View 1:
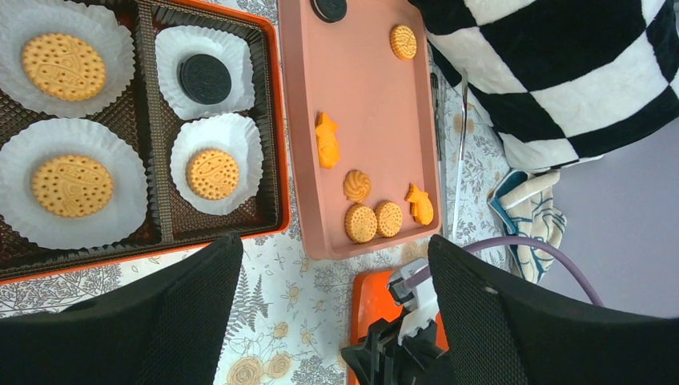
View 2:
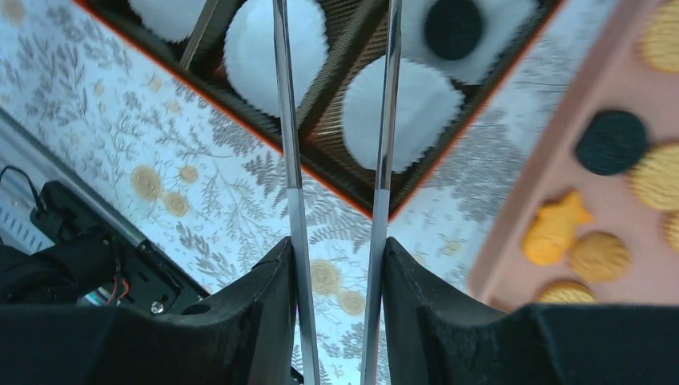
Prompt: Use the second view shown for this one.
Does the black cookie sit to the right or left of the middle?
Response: right

